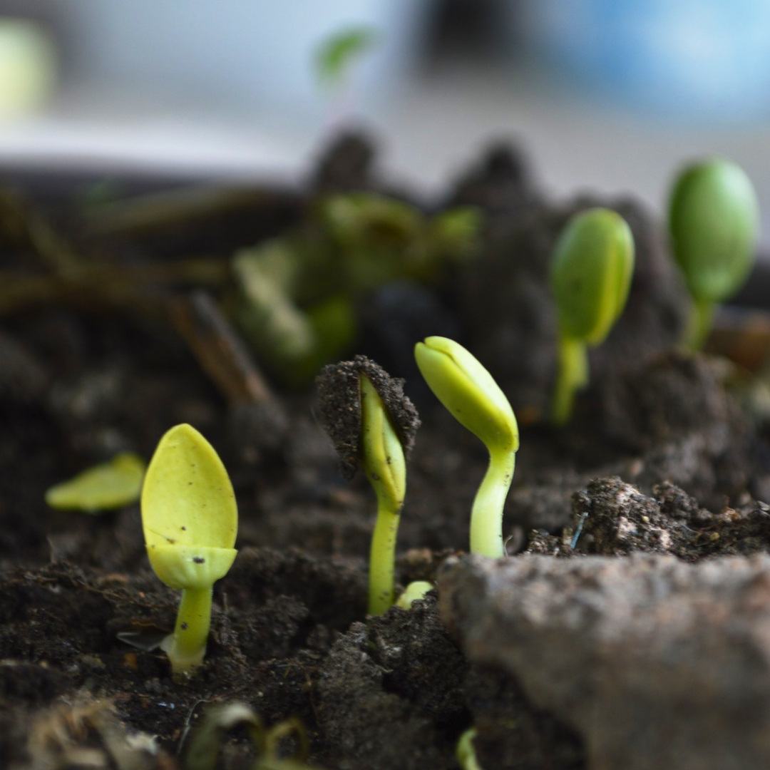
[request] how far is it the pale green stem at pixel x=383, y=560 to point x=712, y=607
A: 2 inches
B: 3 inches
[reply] A
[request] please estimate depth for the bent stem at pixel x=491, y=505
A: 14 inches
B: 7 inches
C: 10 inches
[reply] B
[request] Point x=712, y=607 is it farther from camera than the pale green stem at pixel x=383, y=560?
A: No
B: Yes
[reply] A
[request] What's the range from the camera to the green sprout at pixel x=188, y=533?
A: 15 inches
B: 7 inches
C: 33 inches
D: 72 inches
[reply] B
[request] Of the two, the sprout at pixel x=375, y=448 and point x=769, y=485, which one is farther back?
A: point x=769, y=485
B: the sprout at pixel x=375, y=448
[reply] A
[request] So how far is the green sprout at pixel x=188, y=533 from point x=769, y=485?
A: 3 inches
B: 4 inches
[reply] B
